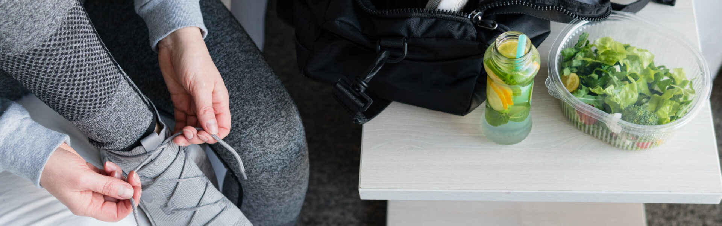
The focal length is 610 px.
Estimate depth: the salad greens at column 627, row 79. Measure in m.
0.708m

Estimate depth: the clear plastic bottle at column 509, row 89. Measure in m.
0.673m

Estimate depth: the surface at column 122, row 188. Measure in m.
0.689m

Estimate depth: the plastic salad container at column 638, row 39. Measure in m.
0.778m

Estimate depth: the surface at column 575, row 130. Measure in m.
0.764m

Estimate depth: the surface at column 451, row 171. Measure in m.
0.752m

